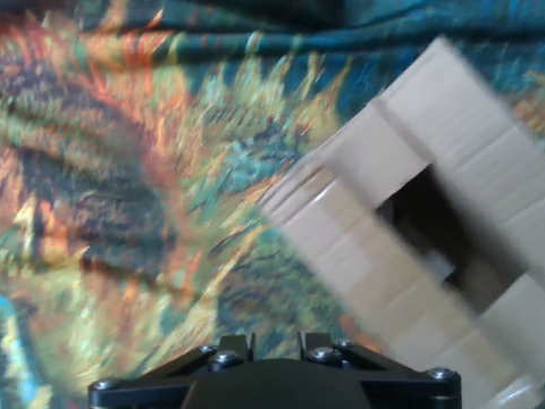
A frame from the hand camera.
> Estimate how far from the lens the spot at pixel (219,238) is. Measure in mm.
493 mm
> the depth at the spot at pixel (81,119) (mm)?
513 mm
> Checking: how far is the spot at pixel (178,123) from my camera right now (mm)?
501 mm
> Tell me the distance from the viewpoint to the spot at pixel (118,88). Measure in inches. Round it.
20 in
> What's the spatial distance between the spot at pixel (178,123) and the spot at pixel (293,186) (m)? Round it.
0.21 m
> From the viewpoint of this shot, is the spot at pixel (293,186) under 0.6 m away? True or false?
true
